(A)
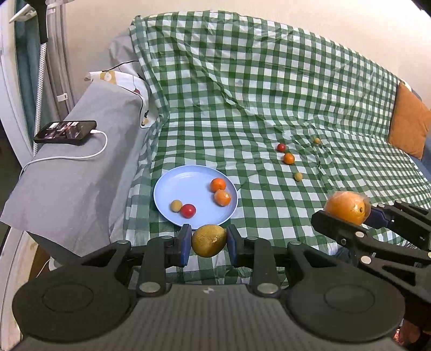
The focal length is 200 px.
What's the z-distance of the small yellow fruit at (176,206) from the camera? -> ~436 mm
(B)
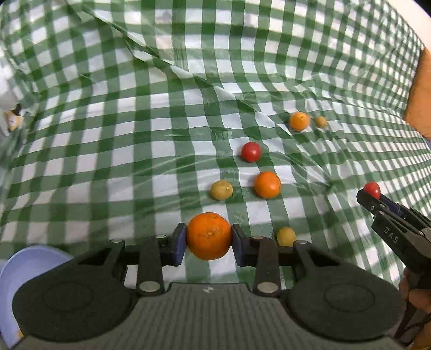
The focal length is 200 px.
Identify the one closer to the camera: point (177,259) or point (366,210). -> point (177,259)
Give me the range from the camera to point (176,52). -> ~331 mm
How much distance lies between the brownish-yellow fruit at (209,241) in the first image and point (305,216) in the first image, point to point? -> ~428 mm
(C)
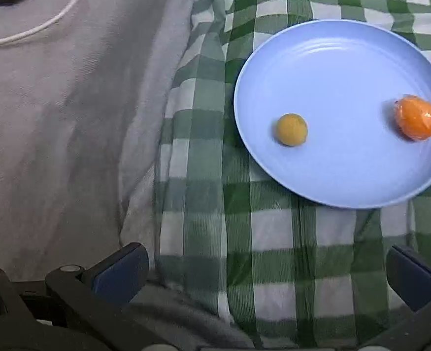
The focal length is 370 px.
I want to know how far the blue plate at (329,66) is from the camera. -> ~326 mm
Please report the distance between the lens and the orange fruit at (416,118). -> ~271 mm
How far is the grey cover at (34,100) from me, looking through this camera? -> ~215 mm
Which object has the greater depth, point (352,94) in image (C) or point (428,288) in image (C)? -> point (352,94) in image (C)
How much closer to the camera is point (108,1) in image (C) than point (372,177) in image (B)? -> 56 mm
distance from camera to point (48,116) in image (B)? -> ~290 mm
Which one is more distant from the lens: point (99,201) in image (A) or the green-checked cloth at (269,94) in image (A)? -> the green-checked cloth at (269,94) in image (A)
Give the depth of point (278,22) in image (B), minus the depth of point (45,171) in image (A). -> 49 mm
